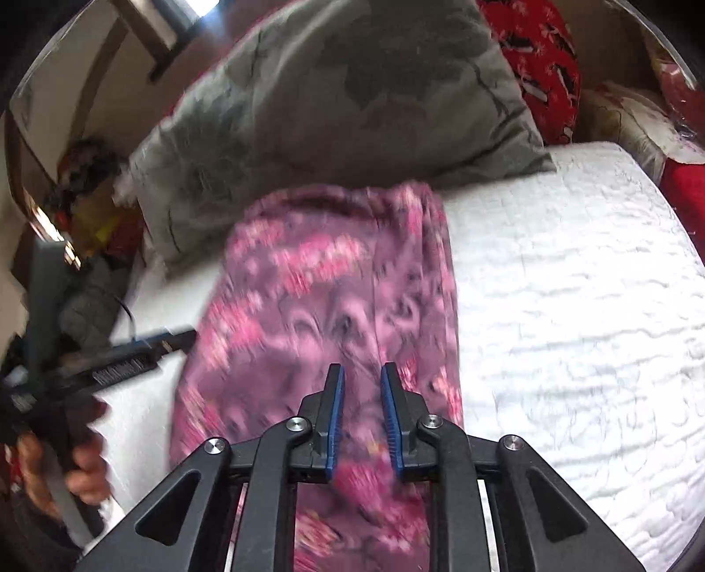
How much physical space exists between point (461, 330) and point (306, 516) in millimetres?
138

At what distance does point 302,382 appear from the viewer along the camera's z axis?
0.14 meters

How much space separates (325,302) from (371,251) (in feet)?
0.16

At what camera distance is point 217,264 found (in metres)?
0.37

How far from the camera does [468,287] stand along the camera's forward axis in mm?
170

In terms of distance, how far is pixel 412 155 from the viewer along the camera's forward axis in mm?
225

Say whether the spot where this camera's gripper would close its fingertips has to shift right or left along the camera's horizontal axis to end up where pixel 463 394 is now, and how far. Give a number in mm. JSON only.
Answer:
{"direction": "right", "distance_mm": 58}

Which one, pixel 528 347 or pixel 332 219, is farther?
pixel 332 219

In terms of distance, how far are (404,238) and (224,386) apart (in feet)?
0.50

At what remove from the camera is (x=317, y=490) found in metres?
0.10

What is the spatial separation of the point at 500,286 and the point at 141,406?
433mm

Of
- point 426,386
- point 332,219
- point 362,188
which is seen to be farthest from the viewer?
point 362,188

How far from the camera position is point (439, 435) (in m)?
0.07

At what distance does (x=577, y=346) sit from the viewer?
4.43 inches

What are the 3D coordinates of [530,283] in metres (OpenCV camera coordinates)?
(0.111, -0.011, 0.148)

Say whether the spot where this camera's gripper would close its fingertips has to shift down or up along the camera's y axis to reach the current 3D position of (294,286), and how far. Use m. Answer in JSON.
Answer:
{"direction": "up", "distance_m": 0.046}

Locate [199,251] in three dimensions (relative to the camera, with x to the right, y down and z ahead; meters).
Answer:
(-0.270, -0.083, 0.409)

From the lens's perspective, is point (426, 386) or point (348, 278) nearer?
point (426, 386)

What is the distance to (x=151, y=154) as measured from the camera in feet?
1.02

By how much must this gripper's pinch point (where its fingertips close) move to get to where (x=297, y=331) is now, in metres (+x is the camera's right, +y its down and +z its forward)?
(-0.035, -0.019, 0.024)

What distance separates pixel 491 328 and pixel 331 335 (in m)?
0.10

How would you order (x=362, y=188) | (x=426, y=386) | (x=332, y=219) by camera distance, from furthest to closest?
(x=362, y=188) > (x=332, y=219) > (x=426, y=386)

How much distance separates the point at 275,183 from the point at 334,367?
247 millimetres

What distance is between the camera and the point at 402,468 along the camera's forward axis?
0.214ft

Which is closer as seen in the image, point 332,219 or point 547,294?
point 547,294

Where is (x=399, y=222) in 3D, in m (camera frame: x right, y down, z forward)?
(0.031, -0.054, 0.185)

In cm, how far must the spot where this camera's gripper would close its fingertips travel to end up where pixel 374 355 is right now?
1.2
